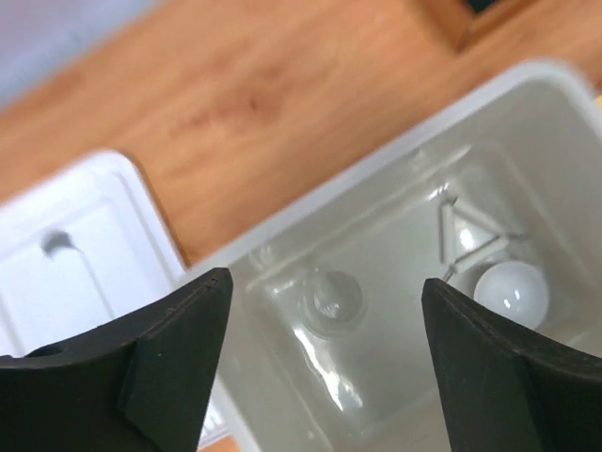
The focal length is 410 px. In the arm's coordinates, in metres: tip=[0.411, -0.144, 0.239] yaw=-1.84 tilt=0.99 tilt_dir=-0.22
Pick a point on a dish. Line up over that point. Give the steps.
Dish: pixel (511, 292)
Where the gripper would land: (346, 278)
Error right in the image ≈ 0.143 m
Error up in the image ≈ -0.009 m
Image right, in the arm's axes = (cos(yaw), sin(yaw)) = (cos(-1.84), sin(-1.84)) = (-0.266, -0.964)
Image up, in the arm's axes = (-sin(yaw), cos(yaw)) = (0.964, -0.266)
Move = error right × image right + error up × image up = 0.143 × (-0.266, -0.964) + (-0.009) × (0.964, -0.266) = (-0.047, -0.135) m
Target = tip + move = (0.411, -0.144) + (-0.047, -0.135) = (0.364, -0.279) m
Length of the move = √((-0.047)² + (-0.135)²) = 0.143 m
Already lined up (within 0.02 m)? 0.143 ≥ 0.02, so no
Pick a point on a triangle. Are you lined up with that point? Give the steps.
Triangle: pixel (471, 241)
Where the gripper would land: (346, 278)
Error right in the image ≈ 0.114 m
Error up in the image ≈ 0.036 m
Image right, in the arm's axes = (cos(yaw), sin(yaw)) = (cos(-1.84), sin(-1.84)) = (-0.266, -0.964)
Image up, in the arm's axes = (-sin(yaw), cos(yaw)) = (0.964, -0.266)
Move = error right × image right + error up × image up = 0.114 × (-0.266, -0.964) + 0.036 × (0.964, -0.266) = (0.004, -0.119) m
Target = tip + move = (0.411, -0.144) + (0.004, -0.119) = (0.415, -0.263) m
Length of the move = √(0.004² + (-0.119)²) = 0.119 m
Lined up (within 0.02 m)? 0.119 ≥ 0.02, so no
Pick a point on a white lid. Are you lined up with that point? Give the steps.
White lid: pixel (62, 272)
Where the gripper would land: (346, 278)
Error right in the image ≈ -0.275 m
Error up in the image ≈ -0.001 m
Image right, in the arm's axes = (cos(yaw), sin(yaw)) = (cos(-1.84), sin(-1.84)) = (-0.266, -0.964)
Image up, in the arm's axes = (-sin(yaw), cos(yaw)) = (0.964, -0.266)
Move = error right × image right + error up × image up = -0.275 × (-0.266, -0.964) + (-0.001) × (0.964, -0.266) = (0.072, 0.265) m
Target = tip + move = (0.411, -0.144) + (0.072, 0.265) = (0.483, 0.121) m
Length of the move = √(0.072² + 0.265²) = 0.275 m
Lined up (within 0.02 m)? 0.275 ≥ 0.02, so no
